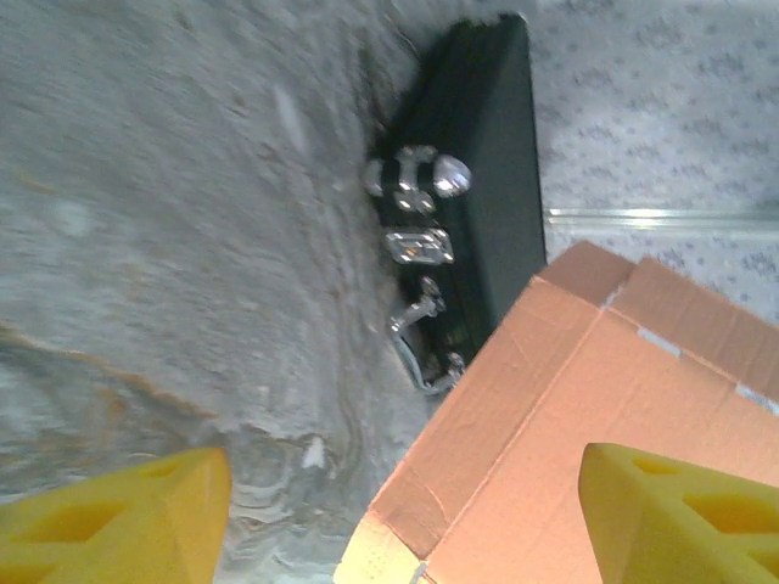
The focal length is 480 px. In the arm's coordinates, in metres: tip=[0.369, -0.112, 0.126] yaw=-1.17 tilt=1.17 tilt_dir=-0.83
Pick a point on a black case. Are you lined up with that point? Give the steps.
Black case: at (450, 181)
Where the gripper would land, going straight down: (56, 391)
Offset right in the image ≈ 0.174 m
Offset up in the image ≈ 0.072 m
Image right, in the arm's axes = (cos(yaw), sin(yaw)) = (cos(-1.17), sin(-1.17)) = (0.390, -0.921)
Image up, in the arm's axes = (-sin(yaw), cos(yaw)) = (0.921, 0.390)
Move = offset right × image right + offset up × image up = 0.174 × (0.390, -0.921) + 0.072 × (0.921, 0.390) = (0.134, -0.132) m
Target = tip + move = (0.369, -0.112) + (0.134, -0.132) = (0.503, -0.244) m
Distance to move = √(0.134² + (-0.132)²) = 0.188 m
Lined up (within 0.02 m)? 0.188 ≥ 0.02, so no
